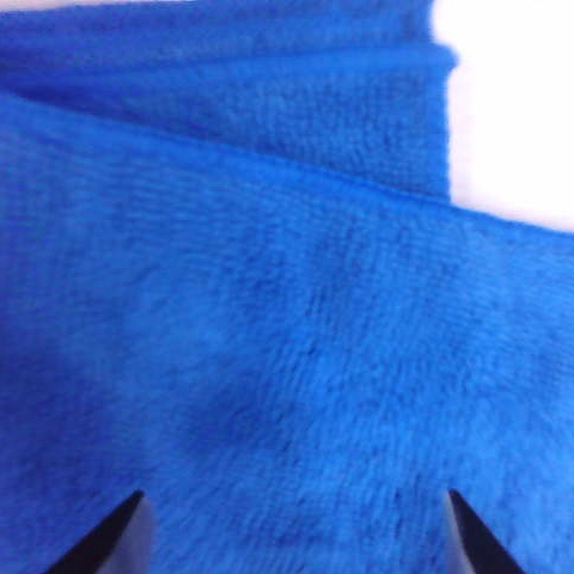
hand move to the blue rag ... 1cm left, then 1cm up, then 3cm forward.
